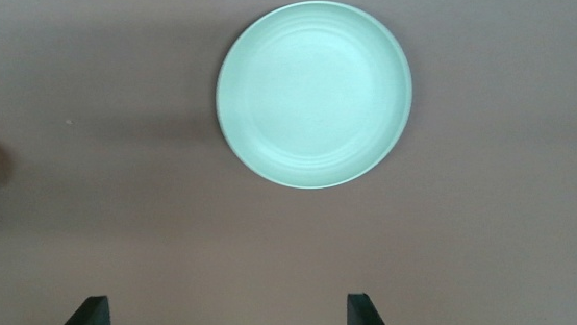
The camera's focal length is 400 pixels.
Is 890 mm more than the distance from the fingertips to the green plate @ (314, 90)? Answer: yes
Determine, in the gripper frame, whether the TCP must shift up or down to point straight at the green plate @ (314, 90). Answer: up
